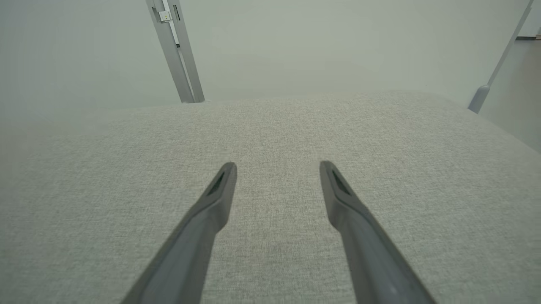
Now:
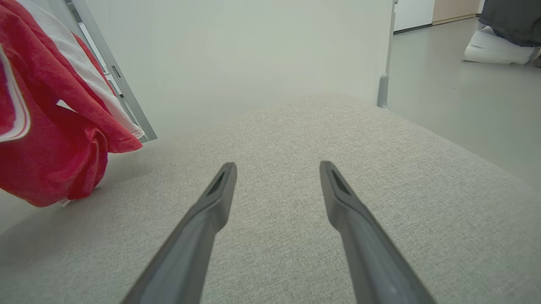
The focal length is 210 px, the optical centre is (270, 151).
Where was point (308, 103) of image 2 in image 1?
[412, 103]
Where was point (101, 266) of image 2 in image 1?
[98, 291]
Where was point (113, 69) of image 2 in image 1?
[174, 9]
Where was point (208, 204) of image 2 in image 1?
on the gripper
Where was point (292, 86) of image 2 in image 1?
[371, 73]
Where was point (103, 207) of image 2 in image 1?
[124, 185]
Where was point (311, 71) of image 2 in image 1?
[400, 60]
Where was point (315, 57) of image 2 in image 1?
[412, 43]
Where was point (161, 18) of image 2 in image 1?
out of view
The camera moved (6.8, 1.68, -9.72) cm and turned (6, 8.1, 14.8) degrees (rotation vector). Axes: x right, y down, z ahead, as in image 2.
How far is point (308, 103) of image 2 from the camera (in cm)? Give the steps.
Same point in image 1: (412, 103)
Lens distortion: small
Without the rotation = (412, 103) rotated by (-6, -8.1, -14.8) degrees = (358, 101)
Parallax in x = 358 - 308 = 50 px
Pixels from centre = 358 - 270 = 88 px
Depth = (focal length * move right - pixels from centre * move ahead) / parallax = (210 * 6.8 - 88 * (-9.72)) / 50 = (1428 - (-855.36)) / 50 = 2283.36 / 50 = 45.7 cm
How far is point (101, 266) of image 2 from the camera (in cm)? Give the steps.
Same point in image 1: (98, 291)
Lens distortion: too large to triangulate
Estimated depth: about 20.1 cm
